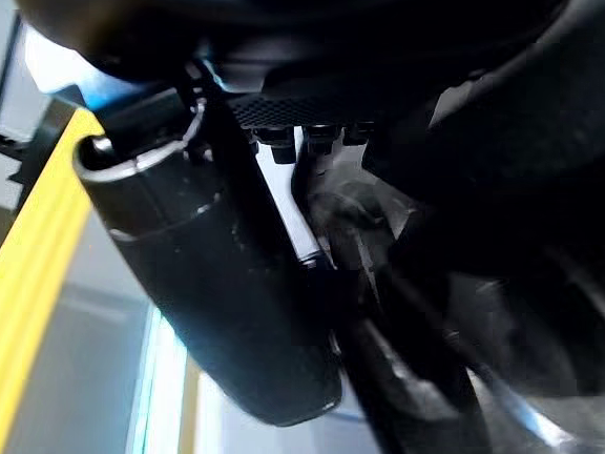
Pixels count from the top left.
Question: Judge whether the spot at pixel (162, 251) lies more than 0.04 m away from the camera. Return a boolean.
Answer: True

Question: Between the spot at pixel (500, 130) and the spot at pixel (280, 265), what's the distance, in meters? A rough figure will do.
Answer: 0.06 m

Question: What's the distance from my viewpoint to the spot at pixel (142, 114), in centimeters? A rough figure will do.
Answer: 5 cm

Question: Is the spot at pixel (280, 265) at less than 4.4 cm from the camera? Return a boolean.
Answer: False

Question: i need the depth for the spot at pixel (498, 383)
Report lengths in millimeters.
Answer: 86 mm

